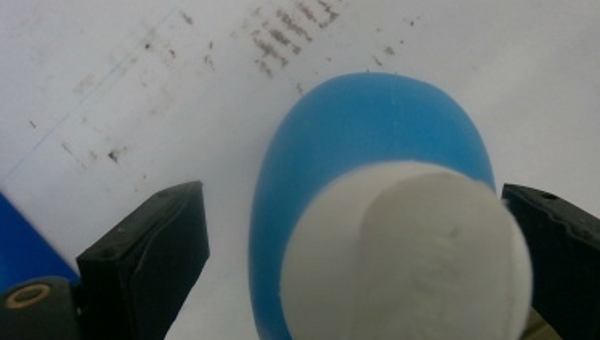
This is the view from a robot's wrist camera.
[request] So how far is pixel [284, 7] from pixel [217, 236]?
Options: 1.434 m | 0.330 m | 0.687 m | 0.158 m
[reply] 0.158 m
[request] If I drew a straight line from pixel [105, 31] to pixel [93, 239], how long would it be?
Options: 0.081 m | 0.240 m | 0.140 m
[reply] 0.140 m
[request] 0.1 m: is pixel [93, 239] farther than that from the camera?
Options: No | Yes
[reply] Yes
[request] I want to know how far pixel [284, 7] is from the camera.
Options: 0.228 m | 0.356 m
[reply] 0.228 m
